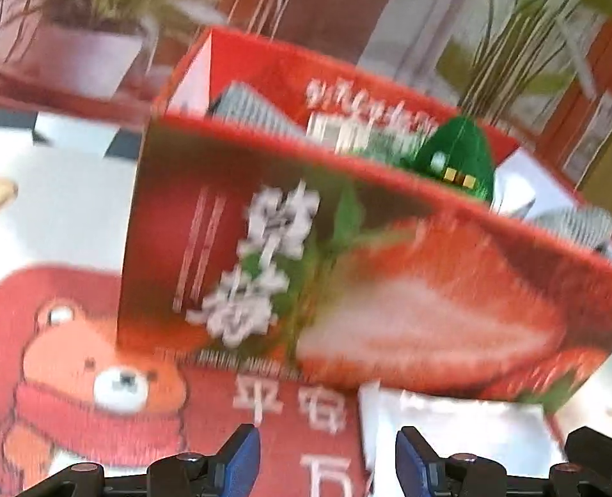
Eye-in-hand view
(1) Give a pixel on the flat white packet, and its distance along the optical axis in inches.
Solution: (x=485, y=429), 9.8in
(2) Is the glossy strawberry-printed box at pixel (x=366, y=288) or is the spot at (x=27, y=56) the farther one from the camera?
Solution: spot at (x=27, y=56)
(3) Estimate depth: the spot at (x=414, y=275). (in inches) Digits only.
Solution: 8.3
